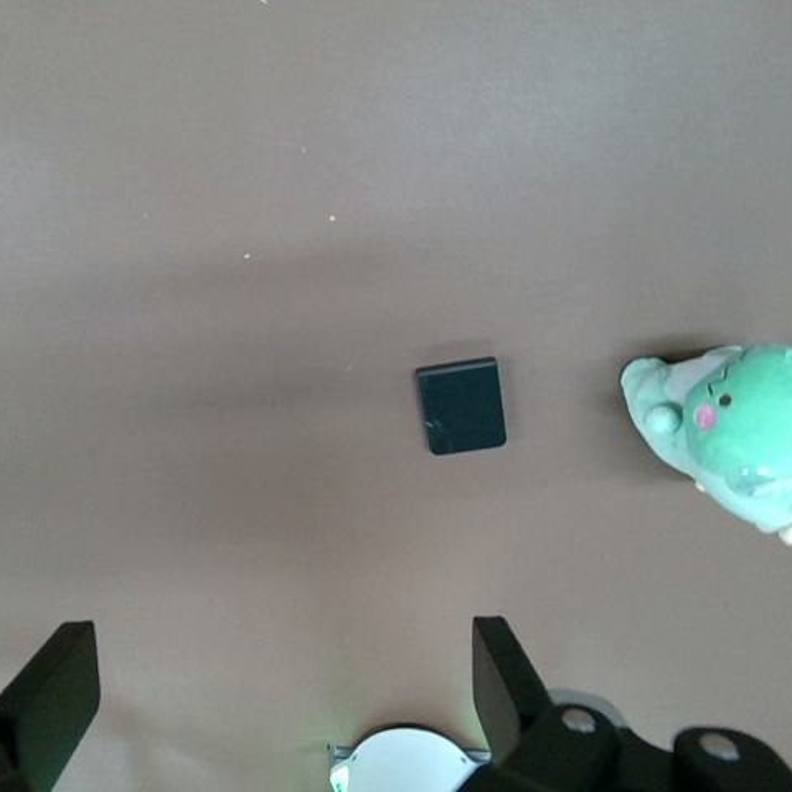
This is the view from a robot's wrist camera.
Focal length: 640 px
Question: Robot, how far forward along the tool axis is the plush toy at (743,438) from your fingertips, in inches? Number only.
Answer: 9.5

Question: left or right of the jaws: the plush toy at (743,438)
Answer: right

